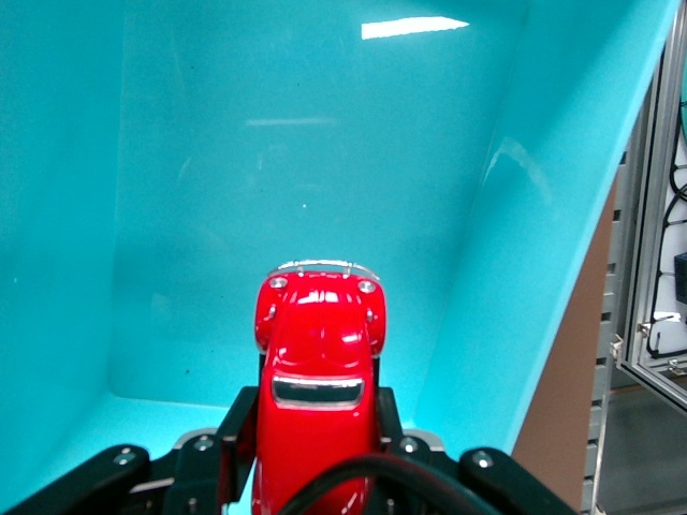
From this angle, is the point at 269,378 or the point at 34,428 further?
the point at 34,428

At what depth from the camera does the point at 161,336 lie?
0.847 feet

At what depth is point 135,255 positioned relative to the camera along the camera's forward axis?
242 millimetres

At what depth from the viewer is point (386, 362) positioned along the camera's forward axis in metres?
0.28

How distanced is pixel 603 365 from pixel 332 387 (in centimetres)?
29.2

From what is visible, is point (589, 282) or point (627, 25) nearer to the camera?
point (627, 25)

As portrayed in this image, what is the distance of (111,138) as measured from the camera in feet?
0.71

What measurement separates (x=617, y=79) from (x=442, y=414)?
0.19 meters

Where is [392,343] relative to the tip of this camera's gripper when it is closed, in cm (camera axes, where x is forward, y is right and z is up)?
(10.8, 4.1, 0.4)

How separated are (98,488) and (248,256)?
0.530 ft

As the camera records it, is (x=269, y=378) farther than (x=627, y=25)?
No

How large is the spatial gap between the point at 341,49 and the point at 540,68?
0.334 ft

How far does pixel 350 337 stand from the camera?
12.9cm

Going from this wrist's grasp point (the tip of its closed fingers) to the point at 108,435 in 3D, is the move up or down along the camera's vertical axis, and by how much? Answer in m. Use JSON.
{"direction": "down", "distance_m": 0.045}

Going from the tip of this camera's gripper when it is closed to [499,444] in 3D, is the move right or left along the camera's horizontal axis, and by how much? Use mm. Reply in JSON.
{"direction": "right", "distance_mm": 81}

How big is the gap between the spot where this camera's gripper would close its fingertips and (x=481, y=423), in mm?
93

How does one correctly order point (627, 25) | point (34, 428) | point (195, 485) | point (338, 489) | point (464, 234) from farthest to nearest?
point (464, 234) > point (34, 428) > point (627, 25) > point (338, 489) > point (195, 485)

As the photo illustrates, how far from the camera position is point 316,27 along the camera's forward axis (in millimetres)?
215

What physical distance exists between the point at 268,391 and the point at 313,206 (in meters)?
0.14

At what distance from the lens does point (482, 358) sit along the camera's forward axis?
21.7 centimetres

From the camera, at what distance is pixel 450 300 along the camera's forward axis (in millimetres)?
265

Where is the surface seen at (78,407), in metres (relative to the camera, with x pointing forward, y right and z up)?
(0.236, -0.153, -0.085)

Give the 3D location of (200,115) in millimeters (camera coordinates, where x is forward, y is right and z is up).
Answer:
(223, -79, 78)

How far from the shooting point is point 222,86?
0.22 meters

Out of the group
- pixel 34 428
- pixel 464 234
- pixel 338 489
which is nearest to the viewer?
pixel 338 489

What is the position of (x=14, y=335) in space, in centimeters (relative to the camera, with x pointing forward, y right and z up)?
(17.6, -14.2, -3.3)
